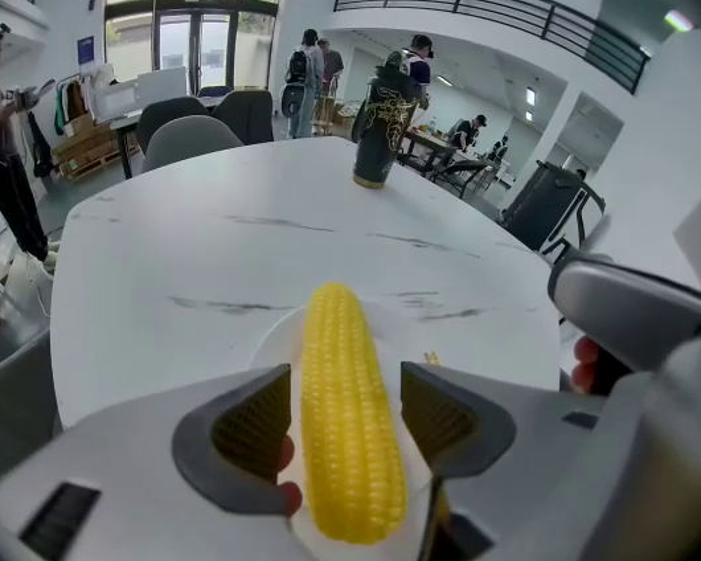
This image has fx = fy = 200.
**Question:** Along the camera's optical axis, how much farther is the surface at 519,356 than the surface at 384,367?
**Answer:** 35 millimeters

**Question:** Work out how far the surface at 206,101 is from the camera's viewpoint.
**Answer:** 922 millimeters

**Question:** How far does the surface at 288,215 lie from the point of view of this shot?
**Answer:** 241 millimeters

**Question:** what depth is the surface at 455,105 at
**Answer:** 3959 millimeters

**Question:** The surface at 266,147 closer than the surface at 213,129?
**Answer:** Yes

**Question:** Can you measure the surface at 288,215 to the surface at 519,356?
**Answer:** 329 millimeters

